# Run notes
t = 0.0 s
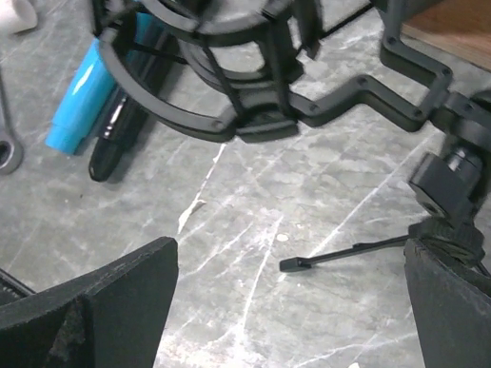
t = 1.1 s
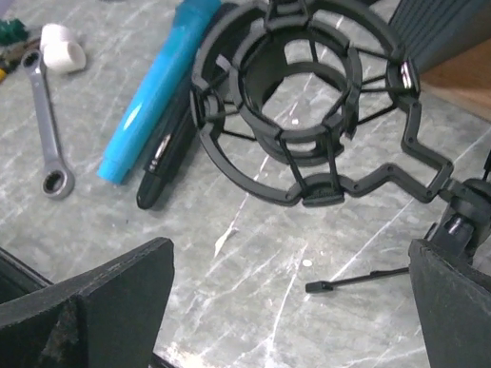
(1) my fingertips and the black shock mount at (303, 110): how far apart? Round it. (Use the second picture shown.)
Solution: approx 29 centimetres
